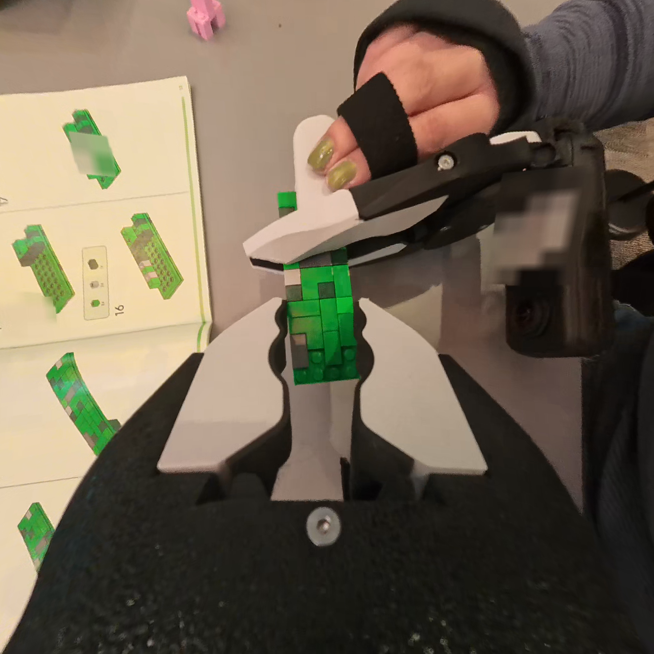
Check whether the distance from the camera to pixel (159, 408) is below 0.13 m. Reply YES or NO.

YES

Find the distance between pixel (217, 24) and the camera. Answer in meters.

Its depth is about 0.24 m.

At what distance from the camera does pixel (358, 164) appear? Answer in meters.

The camera is 0.12 m from pixel (358, 164).

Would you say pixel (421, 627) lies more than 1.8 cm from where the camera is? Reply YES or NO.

YES

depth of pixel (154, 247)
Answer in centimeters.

The camera is 21 cm from pixel (154, 247).

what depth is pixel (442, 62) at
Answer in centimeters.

About 12 cm.

